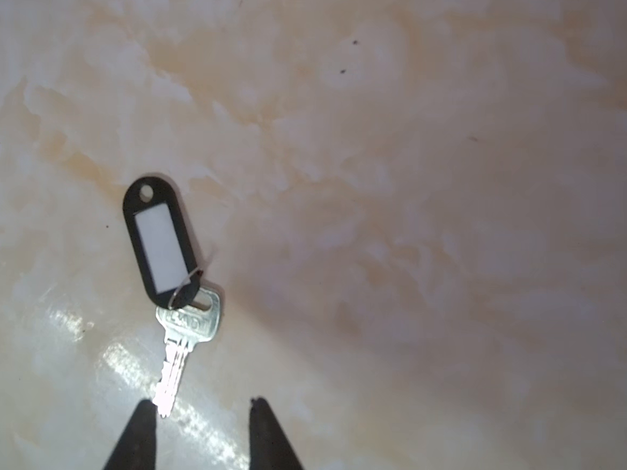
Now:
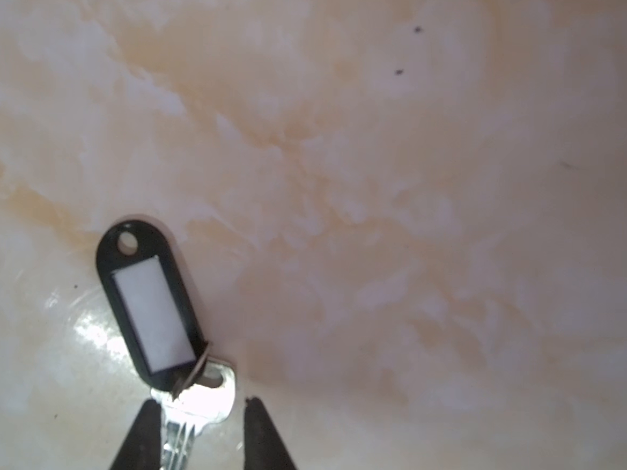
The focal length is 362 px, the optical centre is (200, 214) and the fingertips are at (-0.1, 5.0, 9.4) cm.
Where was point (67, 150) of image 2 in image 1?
[109, 126]
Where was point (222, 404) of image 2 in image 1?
[211, 323]
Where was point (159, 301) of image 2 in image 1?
[166, 238]
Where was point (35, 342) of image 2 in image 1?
[75, 268]
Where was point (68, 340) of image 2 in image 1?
[98, 267]
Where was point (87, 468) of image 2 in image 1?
[101, 378]
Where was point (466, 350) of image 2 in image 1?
[406, 288]
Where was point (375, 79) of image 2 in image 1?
[326, 76]
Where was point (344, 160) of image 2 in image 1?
[304, 134]
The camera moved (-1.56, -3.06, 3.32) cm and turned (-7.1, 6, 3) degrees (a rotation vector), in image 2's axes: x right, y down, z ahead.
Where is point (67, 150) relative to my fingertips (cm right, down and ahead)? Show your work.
Match in image 1: (109, 126)
Lens distortion: small
With the camera's turn undone = (109, 126) rotated by (7.1, -6, -3) degrees = (57, 79)
Disparity in y = 79 - 150 = -71 px
Pixels from centre = 79 - 214 = -135 px
Depth = (focal length * move down - pixels from centre * move ahead) / disparity = (362 * (-3.06) - (-135) * 3.32) / (-71) = (-1107.72 - (-448.2)) / (-71) = -659.52 / (-71) = 9.3 cm
Right of the camera = (x - centre x) * depth / focal length = (67 - 200) * 9.3 / 362 = -3.4 cm
Down from the camera = (y - centre y) * depth / focal length = (150 - 214) * 9.3 / 362 = -1.6 cm
From the fingertips = (right, down, depth) - fingertips = (-3.4, -1.6, 9.3) - (-0.1, 5.0, 9.4) = (-3.3, -6.6, -0.1) cm
Would the fingertips close on that exact spot? no
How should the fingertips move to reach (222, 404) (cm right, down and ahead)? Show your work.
Match in image 1: (211, 323)
Lens distortion: small
With the camera's turn undone = (211, 323) rotated by (7.1, -6, -3) degrees = (178, 276)
Disparity in y = 276 - 404 = -128 px
Pixels from centre = 276 - 214 = 62 px
Depth = (focal length * move down - pixels from centre * move ahead) / disparity = (362 * (-3.06) - 62 * 3.32) / (-128) = (-1107.72 - 205.84) / (-128) = -1313.56 / (-128) = 10.3 cm
Right of the camera: about 0.6 cm
Down from the camera: about 5.1 cm
From the fingertips = (right, down, depth) - fingertips = (0.6, 5.1, 10.3) - (-0.1, 5.0, 9.4) = (0.7, 0.1, 0.9) cm
Would the fingertips close on that exact spot? maybe
